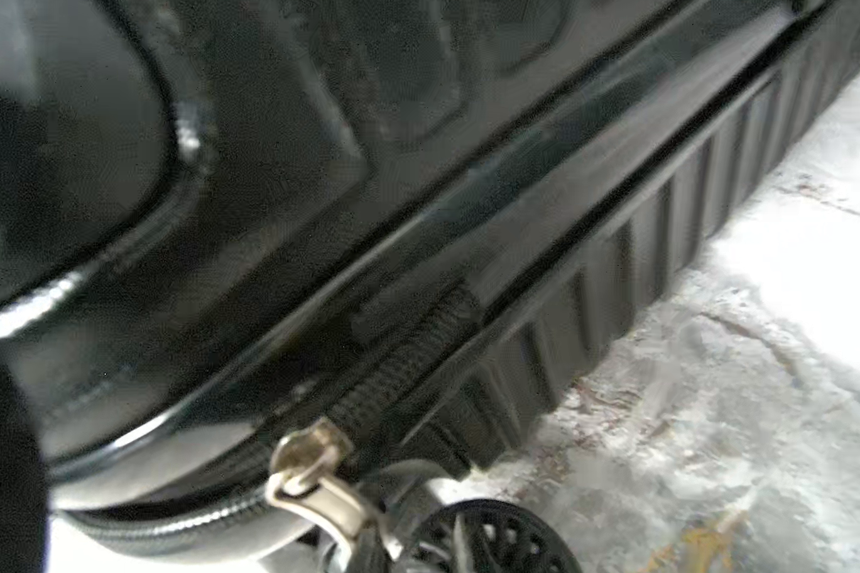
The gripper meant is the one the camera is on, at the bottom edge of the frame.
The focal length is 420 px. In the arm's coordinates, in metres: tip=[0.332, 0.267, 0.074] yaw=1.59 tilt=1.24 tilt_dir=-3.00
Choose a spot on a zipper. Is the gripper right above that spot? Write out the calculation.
Zipper: at (410, 359)
Spot straight below the gripper: (429, 553)
Offset right in the picture: about 0.007 m, after correcting for the viewing angle (in raw pixels, the point is left of the landing spot)
Offset up in the picture: about 0.026 m
Picture right, in the arm's axes = (cos(yaw), sin(yaw)) = (cos(1.59), sin(1.59)) = (-0.019, 1.000)
Picture up, in the arm's axes = (-sin(yaw), cos(yaw)) = (-1.000, -0.019)
Move = offset right * picture right + offset up * picture up = 0.007 * (-0.019, 1.000) + 0.026 * (-1.000, -0.019) = (-0.026, 0.007) m
New position = tip + move = (0.332, 0.267) + (-0.026, 0.007) = (0.306, 0.274) m
Length of the move = sqrt((-0.026)^2 + 0.007^2) = 0.027 m
Lined up (within 0.02 m)? 0.027 >= 0.02, so no
